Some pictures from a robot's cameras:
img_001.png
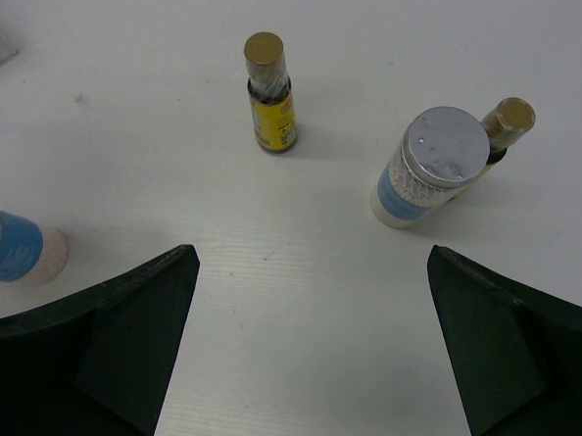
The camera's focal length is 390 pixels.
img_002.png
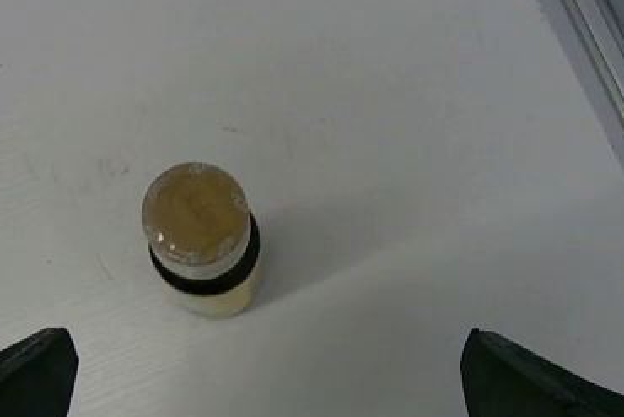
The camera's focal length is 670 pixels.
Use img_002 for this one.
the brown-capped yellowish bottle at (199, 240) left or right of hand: Left.
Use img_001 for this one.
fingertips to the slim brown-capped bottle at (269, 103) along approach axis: 18.3 cm.
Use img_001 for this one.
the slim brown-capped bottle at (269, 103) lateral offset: 3.4 cm to the left.
